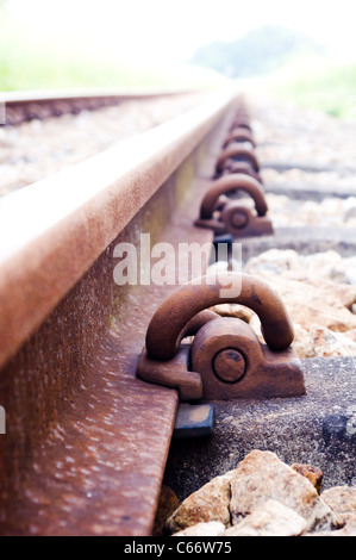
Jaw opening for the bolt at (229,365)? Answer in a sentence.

The true width of the bolt at (229,365) is 0.022 metres.

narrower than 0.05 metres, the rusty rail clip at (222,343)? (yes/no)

No

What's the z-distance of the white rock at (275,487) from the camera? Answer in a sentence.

Relative to the camera, the white rock at (275,487) sits at a depth of 0.575 metres.

